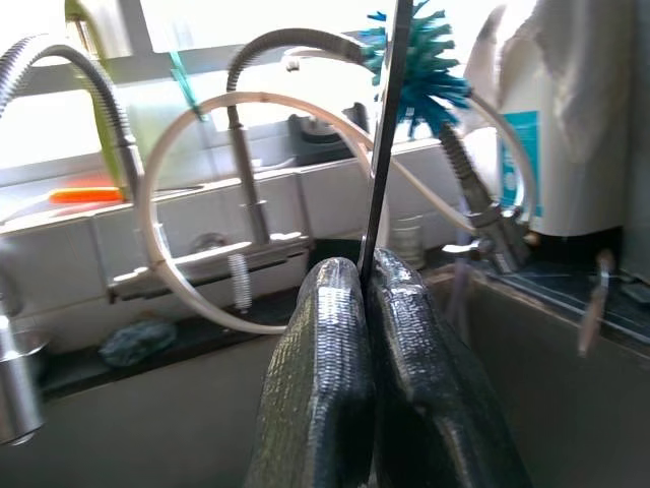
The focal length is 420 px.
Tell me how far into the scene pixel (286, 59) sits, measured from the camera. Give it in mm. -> About 353 millimeters.
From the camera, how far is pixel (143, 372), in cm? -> I'd estimate 35.7 centimeters.
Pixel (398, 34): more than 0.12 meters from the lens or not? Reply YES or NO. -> NO
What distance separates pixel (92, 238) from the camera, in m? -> It's 0.370 meters away.
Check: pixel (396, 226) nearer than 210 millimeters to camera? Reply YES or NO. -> NO
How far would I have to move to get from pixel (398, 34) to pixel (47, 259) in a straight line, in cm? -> About 40.2 centimeters apart.
